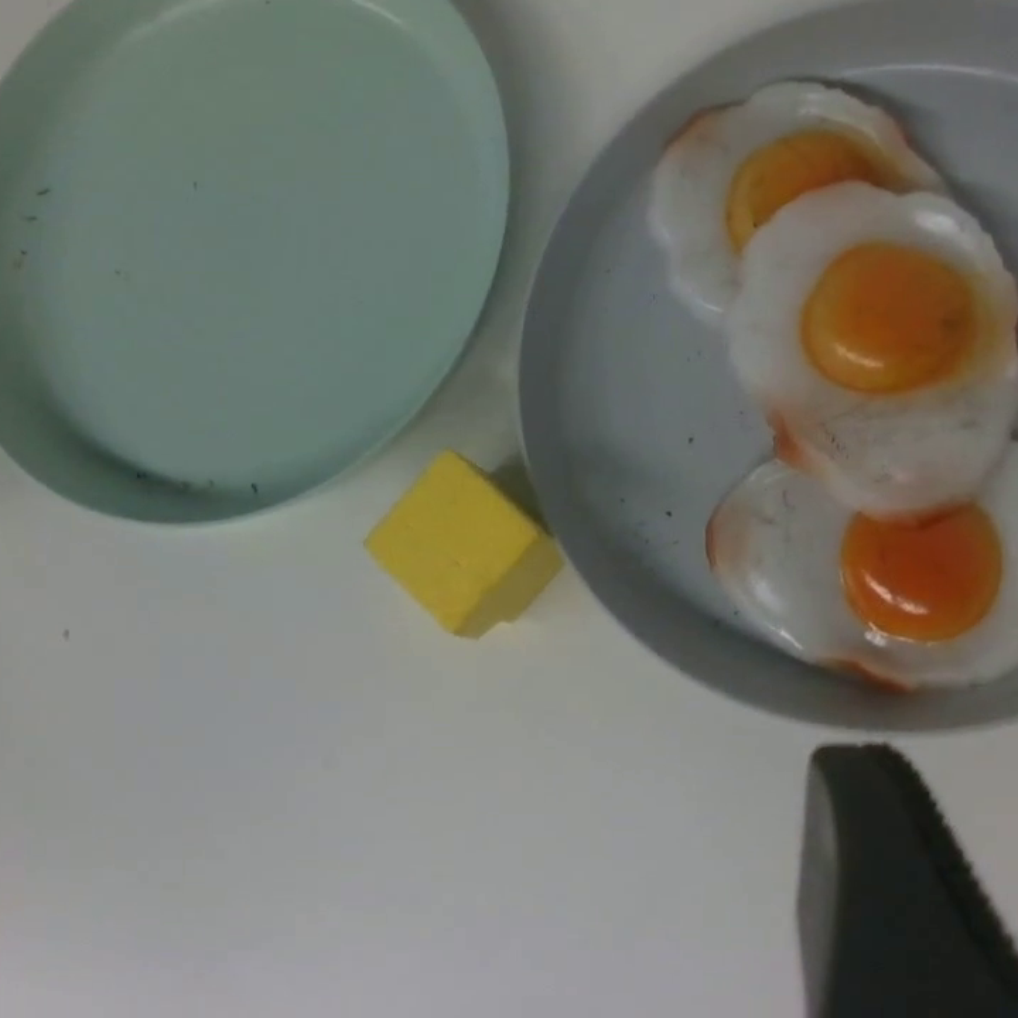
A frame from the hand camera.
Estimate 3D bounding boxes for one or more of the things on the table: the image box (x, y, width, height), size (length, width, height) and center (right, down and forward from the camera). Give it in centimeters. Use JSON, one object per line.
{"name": "yellow cube", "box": [366, 452, 195, 186], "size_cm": [3.9, 3.5, 3.4], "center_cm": [-0.8, 1.2, 34.1]}

